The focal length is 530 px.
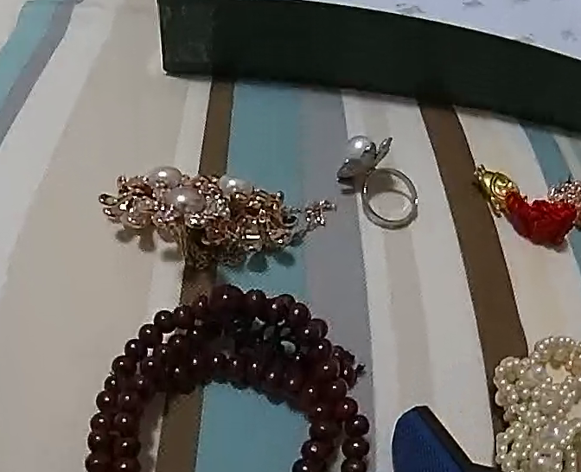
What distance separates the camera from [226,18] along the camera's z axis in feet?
0.576

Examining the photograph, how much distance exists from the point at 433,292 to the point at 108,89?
130 millimetres

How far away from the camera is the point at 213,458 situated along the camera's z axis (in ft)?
0.351

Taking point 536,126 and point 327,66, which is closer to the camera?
point 327,66

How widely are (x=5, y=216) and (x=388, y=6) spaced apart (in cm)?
21.8

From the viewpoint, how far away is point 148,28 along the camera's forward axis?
21.3 centimetres

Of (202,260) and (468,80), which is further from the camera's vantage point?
(468,80)

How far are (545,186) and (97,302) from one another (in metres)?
0.166

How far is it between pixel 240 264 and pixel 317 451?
55mm

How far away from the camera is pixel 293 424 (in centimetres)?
11.5

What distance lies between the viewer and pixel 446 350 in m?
0.136

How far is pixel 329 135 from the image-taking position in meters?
0.182

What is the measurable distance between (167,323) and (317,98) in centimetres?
11.3

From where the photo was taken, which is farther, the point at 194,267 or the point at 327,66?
the point at 327,66

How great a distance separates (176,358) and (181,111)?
0.313 feet

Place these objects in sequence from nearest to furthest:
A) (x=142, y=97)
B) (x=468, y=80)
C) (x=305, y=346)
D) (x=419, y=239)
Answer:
(x=305, y=346) < (x=419, y=239) < (x=142, y=97) < (x=468, y=80)

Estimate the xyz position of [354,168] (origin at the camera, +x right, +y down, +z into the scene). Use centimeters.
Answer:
(2.0, -2.1, 16.2)

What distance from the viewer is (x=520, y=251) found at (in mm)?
165

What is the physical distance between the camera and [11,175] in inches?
5.78

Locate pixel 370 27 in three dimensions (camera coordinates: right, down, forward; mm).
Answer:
(31, -75, 181)

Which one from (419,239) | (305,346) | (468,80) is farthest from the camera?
(468,80)

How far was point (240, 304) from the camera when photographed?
0.398ft

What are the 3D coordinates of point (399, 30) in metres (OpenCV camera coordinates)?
(0.043, -0.074, 0.183)
